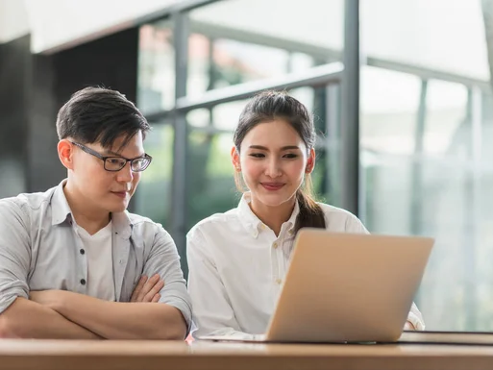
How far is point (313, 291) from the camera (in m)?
2.131
